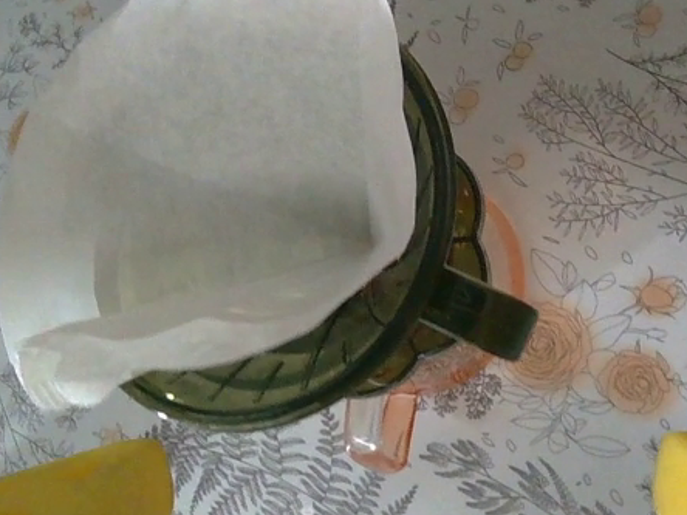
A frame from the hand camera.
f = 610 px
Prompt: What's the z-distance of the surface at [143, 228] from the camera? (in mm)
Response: 160 millimetres

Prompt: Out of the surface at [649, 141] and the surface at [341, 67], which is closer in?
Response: the surface at [341, 67]

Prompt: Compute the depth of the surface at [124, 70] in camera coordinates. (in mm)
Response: 157 millimetres

